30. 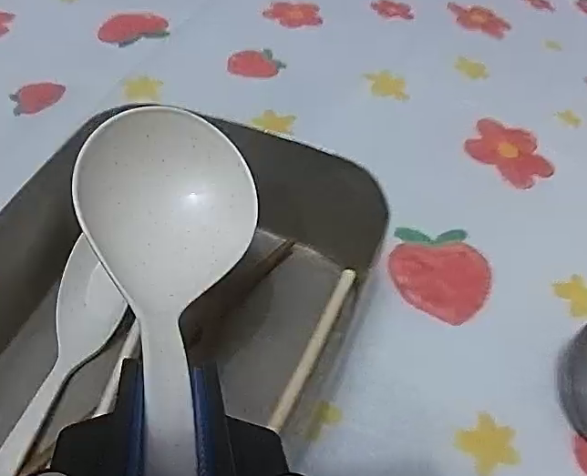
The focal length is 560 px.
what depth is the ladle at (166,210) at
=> 15.2 centimeters
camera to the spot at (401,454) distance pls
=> 18.9 centimeters
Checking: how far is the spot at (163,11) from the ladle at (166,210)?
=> 29.0 centimeters
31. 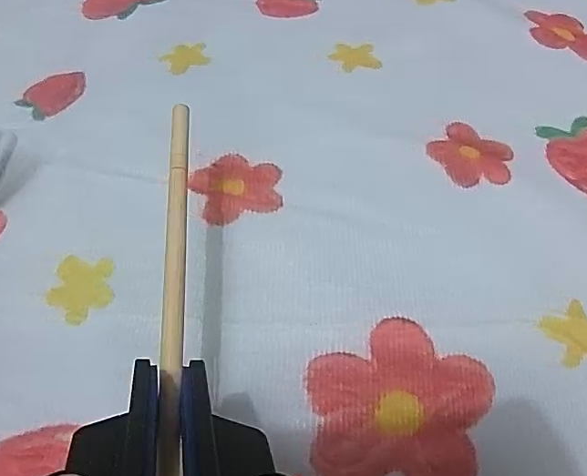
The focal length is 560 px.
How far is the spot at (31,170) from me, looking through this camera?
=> 21.1 centimeters
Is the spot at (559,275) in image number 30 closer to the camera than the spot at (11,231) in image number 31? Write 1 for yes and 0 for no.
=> 0
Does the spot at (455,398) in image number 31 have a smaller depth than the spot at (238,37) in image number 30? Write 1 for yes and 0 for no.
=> 1
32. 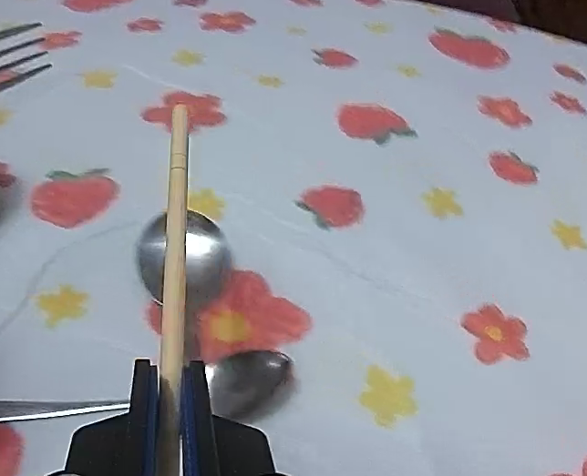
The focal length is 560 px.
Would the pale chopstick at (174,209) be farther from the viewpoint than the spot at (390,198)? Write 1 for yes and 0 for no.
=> 0
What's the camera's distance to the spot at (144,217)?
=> 28.6 centimeters
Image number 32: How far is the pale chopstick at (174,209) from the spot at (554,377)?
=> 18.8 centimeters
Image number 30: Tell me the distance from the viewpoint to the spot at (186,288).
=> 14.5 centimeters
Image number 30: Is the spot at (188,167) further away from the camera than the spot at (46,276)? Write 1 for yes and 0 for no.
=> 0
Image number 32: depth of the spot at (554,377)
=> 23.4 centimeters
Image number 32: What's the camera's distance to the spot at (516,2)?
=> 97.5 centimeters
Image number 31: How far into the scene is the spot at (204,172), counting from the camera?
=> 21.0 centimeters
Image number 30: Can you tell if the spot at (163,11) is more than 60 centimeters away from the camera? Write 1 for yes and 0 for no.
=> 0
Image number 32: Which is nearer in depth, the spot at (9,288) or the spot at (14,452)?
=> The spot at (14,452)
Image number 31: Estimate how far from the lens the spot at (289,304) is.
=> 17.4 centimeters
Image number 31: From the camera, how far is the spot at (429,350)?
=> 16.4 centimeters
